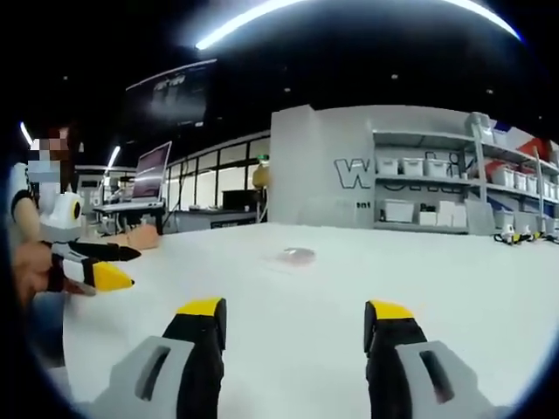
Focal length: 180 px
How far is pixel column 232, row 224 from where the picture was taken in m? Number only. 2.56
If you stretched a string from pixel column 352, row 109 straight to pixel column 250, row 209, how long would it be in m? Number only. 2.40
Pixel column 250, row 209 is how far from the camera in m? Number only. 2.90
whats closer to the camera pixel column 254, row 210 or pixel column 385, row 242 pixel column 385, row 242
